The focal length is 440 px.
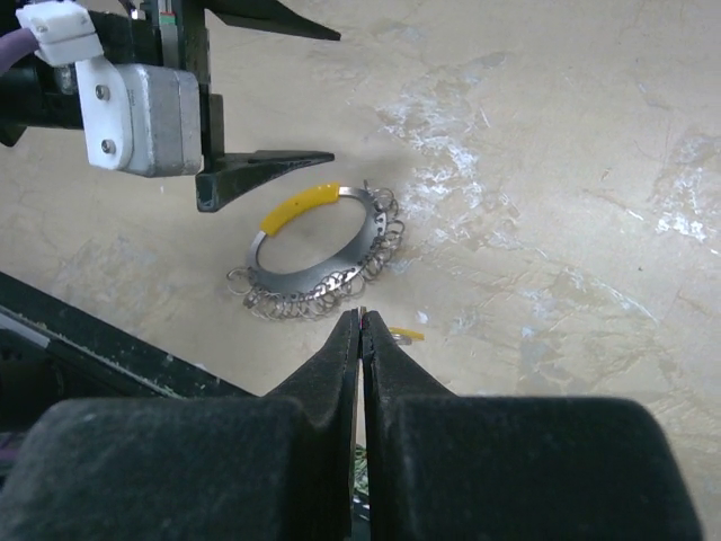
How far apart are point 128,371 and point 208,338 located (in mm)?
99

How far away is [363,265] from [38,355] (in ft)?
1.14

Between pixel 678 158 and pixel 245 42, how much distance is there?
407mm

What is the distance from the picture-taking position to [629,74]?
0.33 metres

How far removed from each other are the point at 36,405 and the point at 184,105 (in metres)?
0.35

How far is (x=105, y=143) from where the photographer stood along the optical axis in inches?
6.96

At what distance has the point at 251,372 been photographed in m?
0.38

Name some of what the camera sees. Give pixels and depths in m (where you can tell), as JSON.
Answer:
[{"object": "small yellow-headed key", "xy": [408, 334], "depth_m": 0.341}, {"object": "keyring", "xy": [321, 265]}]

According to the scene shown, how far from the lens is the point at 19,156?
1.716 feet

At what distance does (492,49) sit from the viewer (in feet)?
1.21

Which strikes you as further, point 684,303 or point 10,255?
point 10,255

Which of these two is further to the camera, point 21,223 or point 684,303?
point 21,223

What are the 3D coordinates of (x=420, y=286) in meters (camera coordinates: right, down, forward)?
(0.041, 0.008, 0.346)

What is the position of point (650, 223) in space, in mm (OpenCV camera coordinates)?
(197, -37, 306)

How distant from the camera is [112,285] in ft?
1.45

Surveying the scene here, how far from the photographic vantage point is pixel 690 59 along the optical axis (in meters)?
0.32

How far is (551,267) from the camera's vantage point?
1.049 ft

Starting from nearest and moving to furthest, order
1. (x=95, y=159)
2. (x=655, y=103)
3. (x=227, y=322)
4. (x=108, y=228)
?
1. (x=95, y=159)
2. (x=655, y=103)
3. (x=227, y=322)
4. (x=108, y=228)
